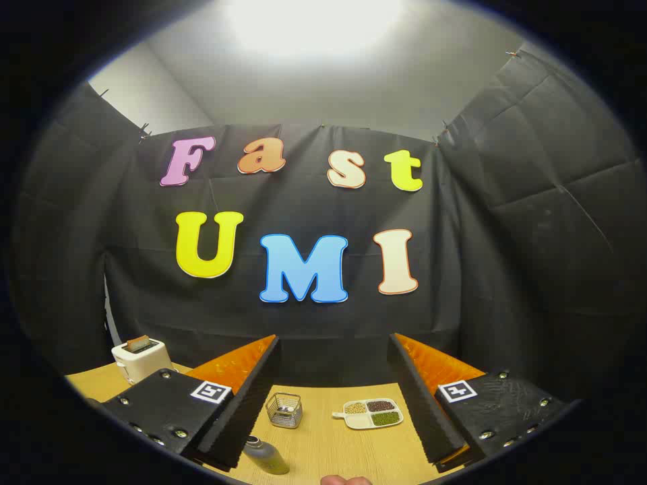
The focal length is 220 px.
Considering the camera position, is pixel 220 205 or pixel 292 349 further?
pixel 220 205

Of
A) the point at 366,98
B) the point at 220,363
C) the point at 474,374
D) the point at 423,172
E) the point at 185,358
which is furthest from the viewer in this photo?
the point at 366,98

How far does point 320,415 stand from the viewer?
0.430 meters

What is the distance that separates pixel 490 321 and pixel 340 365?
600mm

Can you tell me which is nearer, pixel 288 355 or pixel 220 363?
pixel 220 363

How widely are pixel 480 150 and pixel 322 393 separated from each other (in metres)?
1.224

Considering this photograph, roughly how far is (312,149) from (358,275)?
0.712 m

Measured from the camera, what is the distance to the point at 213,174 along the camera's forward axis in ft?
3.035

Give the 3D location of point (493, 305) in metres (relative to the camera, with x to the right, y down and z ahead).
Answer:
(0.596, 0.250, 0.578)

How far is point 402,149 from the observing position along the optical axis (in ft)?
3.421

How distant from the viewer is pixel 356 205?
91.8cm

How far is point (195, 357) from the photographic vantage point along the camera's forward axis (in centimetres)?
69.5

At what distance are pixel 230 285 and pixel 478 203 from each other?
41.82 inches

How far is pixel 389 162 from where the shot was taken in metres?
1.006

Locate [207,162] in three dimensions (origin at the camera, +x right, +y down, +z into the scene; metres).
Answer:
(-0.591, -0.470, 0.944)

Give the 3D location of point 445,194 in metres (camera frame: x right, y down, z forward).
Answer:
(0.590, -0.279, 0.944)

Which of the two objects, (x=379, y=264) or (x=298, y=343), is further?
(x=379, y=264)

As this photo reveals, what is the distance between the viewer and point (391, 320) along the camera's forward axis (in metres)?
0.780

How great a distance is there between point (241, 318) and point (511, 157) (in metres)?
1.200

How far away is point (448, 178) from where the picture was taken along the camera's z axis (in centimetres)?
95.6

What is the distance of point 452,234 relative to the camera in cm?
86.4

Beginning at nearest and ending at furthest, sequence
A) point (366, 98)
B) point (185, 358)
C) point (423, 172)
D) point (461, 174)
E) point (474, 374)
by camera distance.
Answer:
1. point (474, 374)
2. point (185, 358)
3. point (461, 174)
4. point (423, 172)
5. point (366, 98)

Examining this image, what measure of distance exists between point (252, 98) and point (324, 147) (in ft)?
5.405
